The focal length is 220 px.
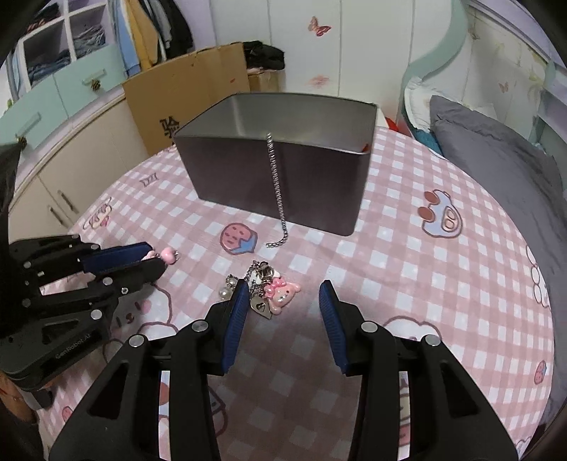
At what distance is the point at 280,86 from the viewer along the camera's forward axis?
44.56 inches

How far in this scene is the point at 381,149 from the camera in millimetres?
216

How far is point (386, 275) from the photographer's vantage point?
0.422 feet

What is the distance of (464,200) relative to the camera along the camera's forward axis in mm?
165

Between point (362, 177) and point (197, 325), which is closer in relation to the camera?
point (197, 325)

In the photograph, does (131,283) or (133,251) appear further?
(133,251)

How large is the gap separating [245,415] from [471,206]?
0.252 metres

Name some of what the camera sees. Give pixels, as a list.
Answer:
- silver ball chain (278, 198)

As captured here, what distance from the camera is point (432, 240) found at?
5.54 inches

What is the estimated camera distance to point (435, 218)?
15.4 cm

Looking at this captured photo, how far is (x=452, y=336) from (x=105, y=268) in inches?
9.44

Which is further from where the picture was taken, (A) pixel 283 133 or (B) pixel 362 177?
(A) pixel 283 133

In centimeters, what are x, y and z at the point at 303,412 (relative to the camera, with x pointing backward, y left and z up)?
(-8.3, -1.1, -9.3)

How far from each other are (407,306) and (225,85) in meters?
0.834

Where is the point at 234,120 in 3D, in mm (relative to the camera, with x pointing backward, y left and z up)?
(-205, 51, 115)

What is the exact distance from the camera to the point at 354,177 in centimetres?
11.2

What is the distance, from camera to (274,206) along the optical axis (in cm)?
15.7

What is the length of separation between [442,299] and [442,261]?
3.0 cm
